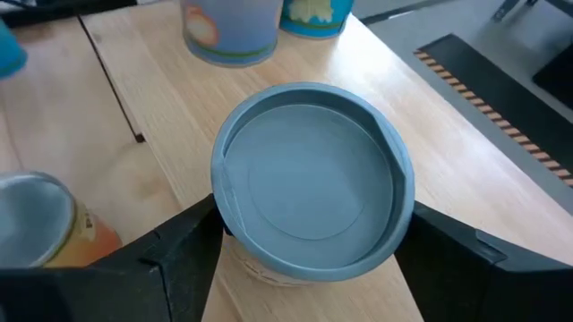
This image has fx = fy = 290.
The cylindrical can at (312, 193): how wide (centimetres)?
The breadth of the cylindrical can at (312, 193) is about 6.2 centimetres.

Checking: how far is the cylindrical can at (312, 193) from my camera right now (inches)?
The cylindrical can at (312, 193) sits 3.8 inches from the camera.

